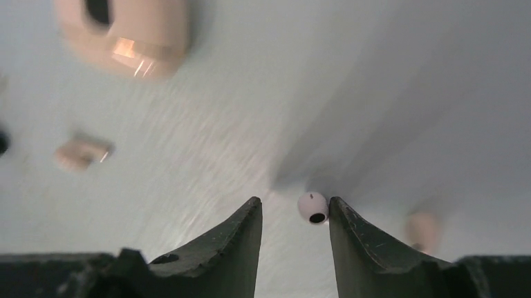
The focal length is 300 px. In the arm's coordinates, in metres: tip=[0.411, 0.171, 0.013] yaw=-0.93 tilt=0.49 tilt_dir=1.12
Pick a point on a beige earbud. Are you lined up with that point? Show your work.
Beige earbud: pixel (80, 152)
Going straight down, the gripper lands at: (295, 198)
Error right in the picture ≈ -0.128 m
Error up in the picture ≈ 0.016 m
Picture right, in the arm's axes = (cos(yaw), sin(yaw)) = (cos(-0.93), sin(-0.93)) = (0.598, -0.802)
Picture up, in the arm's axes = (-sin(yaw), cos(yaw)) = (0.802, 0.598)
Move = error right × picture right + error up × picture up = -0.128 × (0.598, -0.802) + 0.016 × (0.802, 0.598) = (-0.064, 0.112) m
Target = tip + move = (0.411, 0.171) + (-0.064, 0.112) = (0.347, 0.283) m
Length of the move = √((-0.064)² + 0.112²) = 0.129 m
Lined up (within 0.02 m)? 0.129 ≥ 0.02, so no
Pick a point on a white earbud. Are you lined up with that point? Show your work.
White earbud: pixel (312, 206)
Going straight down, the gripper lands at: (295, 198)
Error right in the picture ≈ 0.011 m
Error up in the picture ≈ 0.001 m
Picture right, in the arm's axes = (cos(yaw), sin(yaw)) = (cos(-0.93), sin(-0.93)) = (0.598, -0.802)
Picture up, in the arm's axes = (-sin(yaw), cos(yaw)) = (0.802, 0.598)
Move = error right × picture right + error up × picture up = 0.011 × (0.598, -0.802) + 0.001 × (0.802, 0.598) = (0.007, -0.008) m
Target = tip + move = (0.411, 0.171) + (0.007, -0.008) = (0.418, 0.163) m
Length of the move = √(0.007² + (-0.008)²) = 0.011 m
Lined up (within 0.02 m)? 0.011 < 0.02, so yes
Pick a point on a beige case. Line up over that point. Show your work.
Beige case: pixel (127, 34)
Going straight down, the gripper lands at: (295, 198)
Error right in the picture ≈ -0.058 m
Error up in the picture ≈ 0.078 m
Picture right, in the arm's axes = (cos(yaw), sin(yaw)) = (cos(-0.93), sin(-0.93)) = (0.598, -0.802)
Picture up, in the arm's axes = (-sin(yaw), cos(yaw)) = (0.802, 0.598)
Move = error right × picture right + error up × picture up = -0.058 × (0.598, -0.802) + 0.078 × (0.802, 0.598) = (0.028, 0.093) m
Target = tip + move = (0.411, 0.171) + (0.028, 0.093) = (0.439, 0.264) m
Length of the move = √(0.028² + 0.093²) = 0.097 m
Already lined up (within 0.02 m)? 0.097 ≥ 0.02, so no
